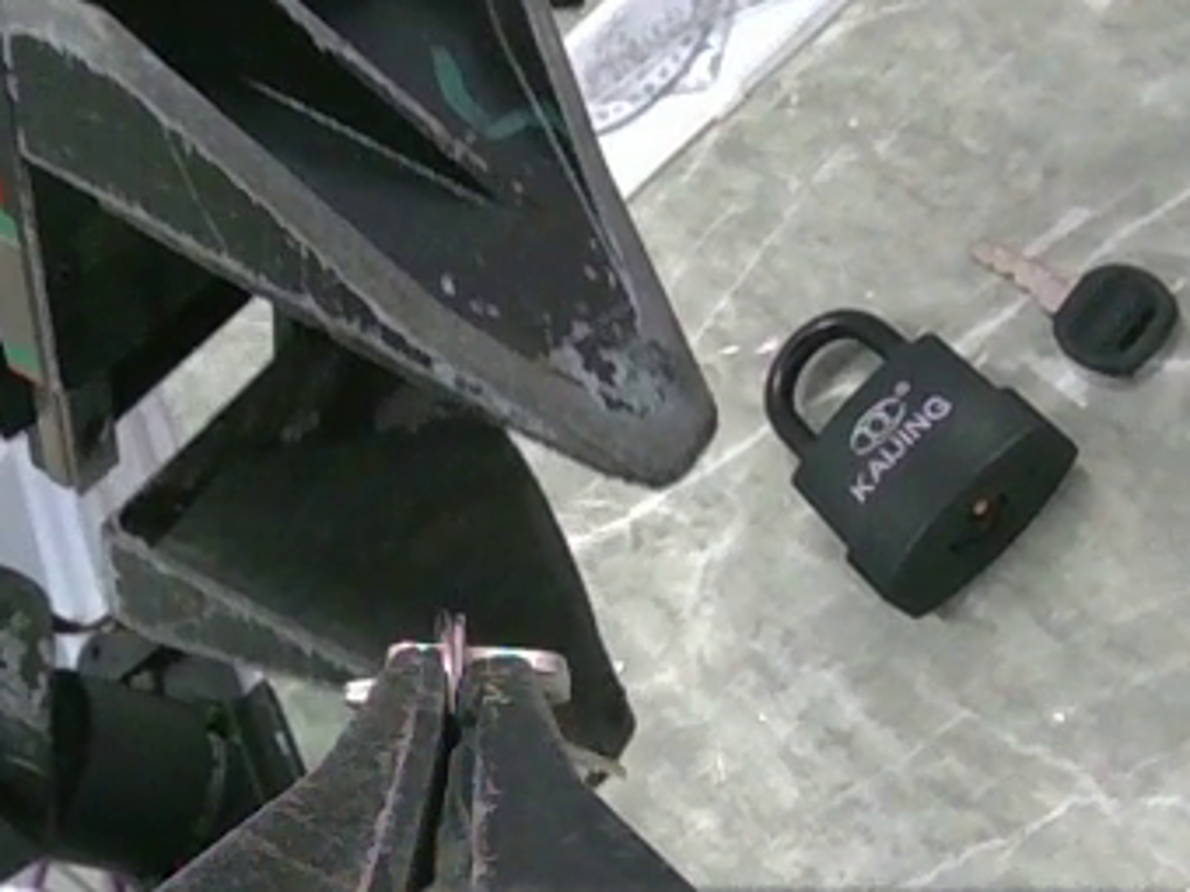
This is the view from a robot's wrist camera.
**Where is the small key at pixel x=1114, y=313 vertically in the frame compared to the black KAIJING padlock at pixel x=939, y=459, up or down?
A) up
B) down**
A

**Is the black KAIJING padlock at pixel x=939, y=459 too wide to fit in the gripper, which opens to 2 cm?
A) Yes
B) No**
A

